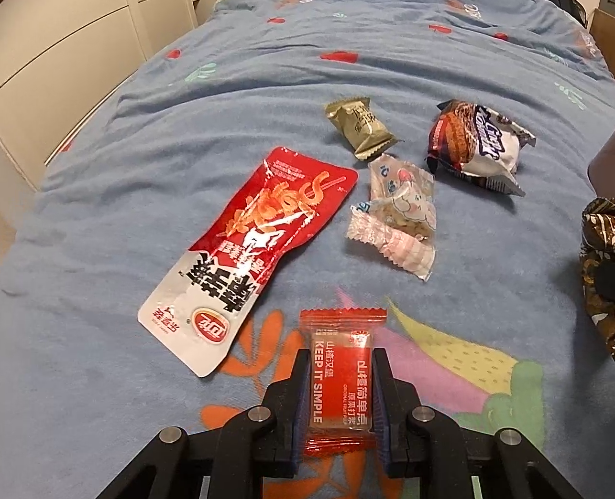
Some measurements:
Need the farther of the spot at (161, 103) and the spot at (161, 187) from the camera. The spot at (161, 103).
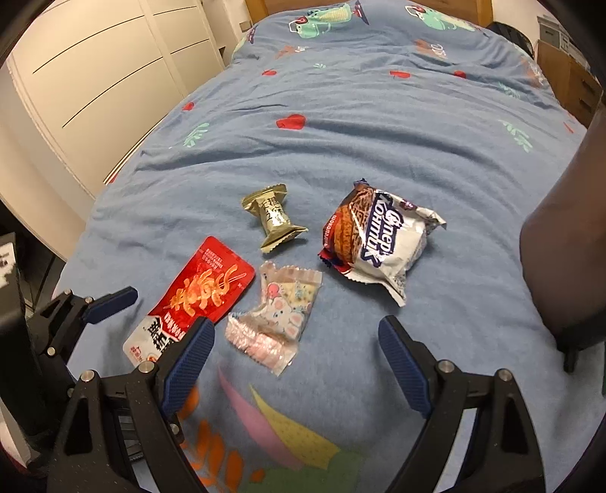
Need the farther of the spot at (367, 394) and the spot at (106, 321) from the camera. The spot at (106, 321).
